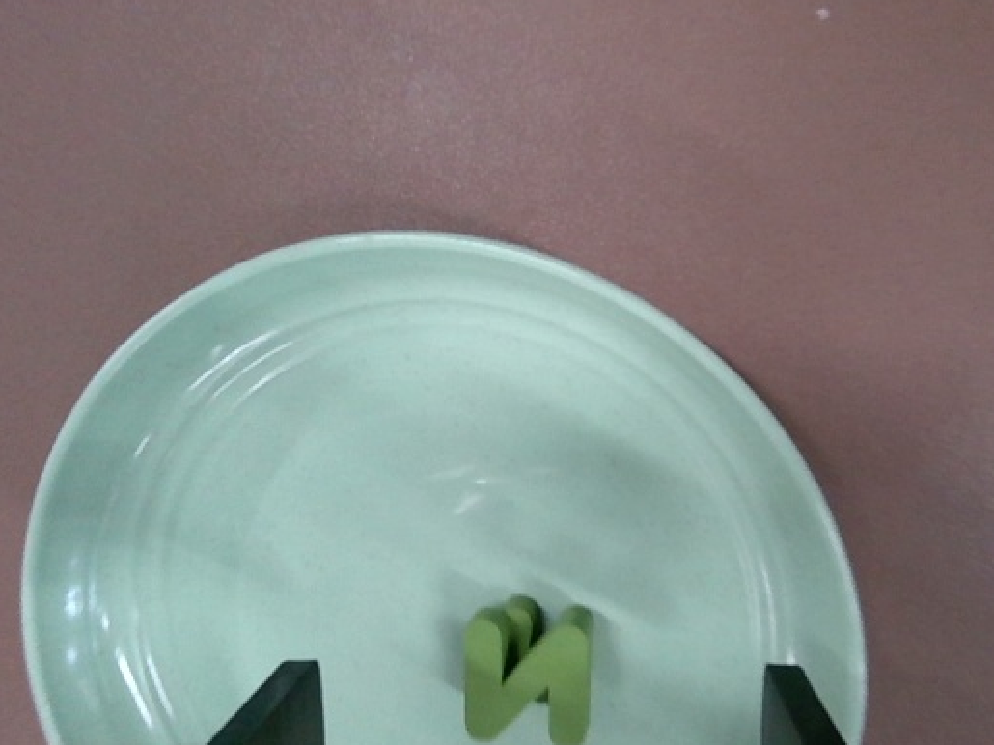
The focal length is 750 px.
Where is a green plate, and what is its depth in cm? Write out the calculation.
Pixel: (375, 435)
Edges: (27, 555), (842, 555)
Span in the image = 842 - 27 = 815 px
Physical span: about 18.9 cm
Depth = focal length * physical span / span in the image = 750 * 18.9 / 815 = 17.4 cm
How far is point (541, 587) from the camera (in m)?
0.191
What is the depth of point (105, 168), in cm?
18.8
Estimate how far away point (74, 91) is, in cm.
18.6
